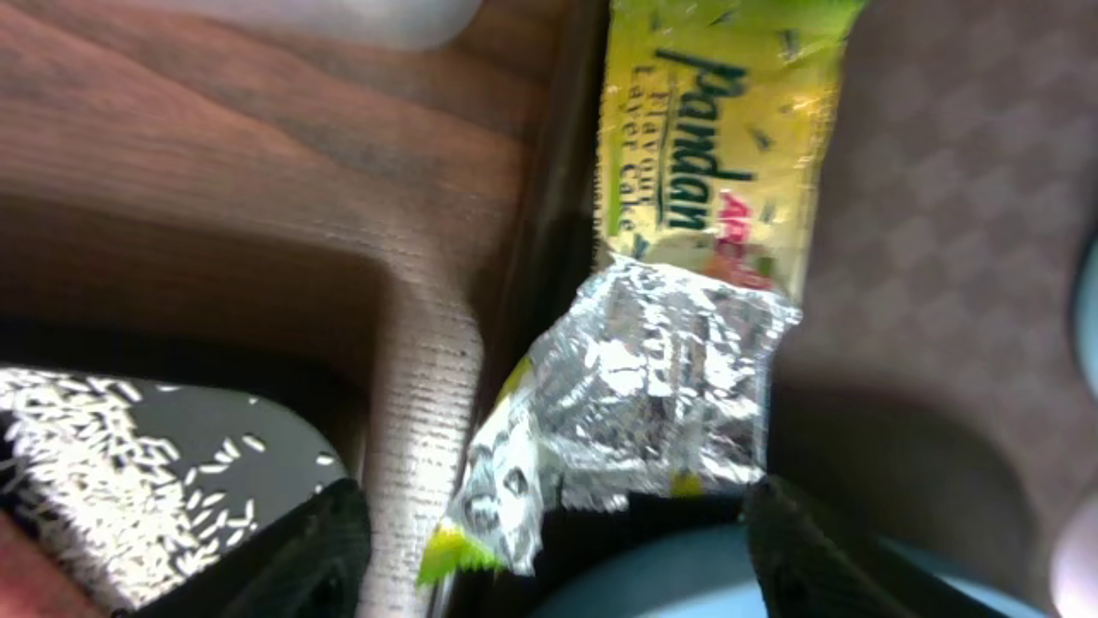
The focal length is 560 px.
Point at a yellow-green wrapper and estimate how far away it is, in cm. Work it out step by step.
Position in the image: (723, 66)
Opposite edges: (602, 104), (822, 150)
Span in pixels = √((822 − 602)² + (150 − 104)²) = 225 px
Physical span ≈ 4.8 cm
Distance from the camera = focal length × physical span / span in pixels = 560 × 4.8 / 225 = 11.9 cm
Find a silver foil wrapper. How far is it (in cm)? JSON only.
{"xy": [630, 411], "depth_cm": 13.8}
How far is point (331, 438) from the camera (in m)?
0.148
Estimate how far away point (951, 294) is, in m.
0.157
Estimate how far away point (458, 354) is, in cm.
15.3
